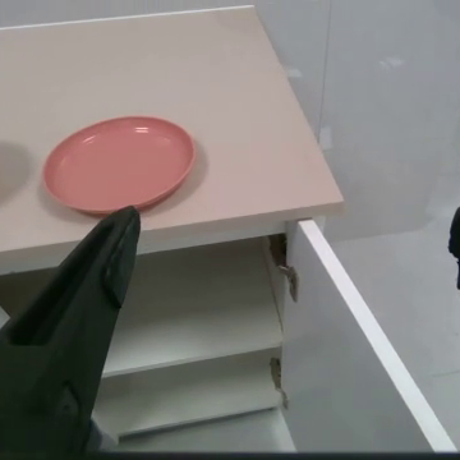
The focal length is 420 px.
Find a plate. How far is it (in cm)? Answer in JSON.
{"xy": [118, 161], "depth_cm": 49.8}
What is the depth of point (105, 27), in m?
0.779
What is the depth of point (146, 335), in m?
0.739
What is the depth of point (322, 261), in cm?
41.8
